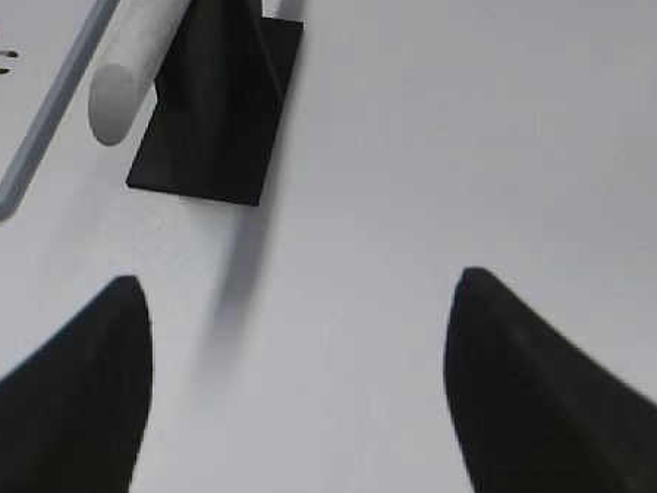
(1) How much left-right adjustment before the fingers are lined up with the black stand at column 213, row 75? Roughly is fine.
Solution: It's 0.04 metres left.
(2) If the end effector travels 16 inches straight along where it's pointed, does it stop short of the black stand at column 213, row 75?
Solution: no
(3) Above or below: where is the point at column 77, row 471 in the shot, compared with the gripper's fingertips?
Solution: In the shot, the point at column 77, row 471 is below the gripper's fingertips.
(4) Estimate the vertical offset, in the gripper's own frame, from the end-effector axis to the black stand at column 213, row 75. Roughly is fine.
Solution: You'd move 0.03 metres down.
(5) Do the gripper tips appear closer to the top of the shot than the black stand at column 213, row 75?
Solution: No.
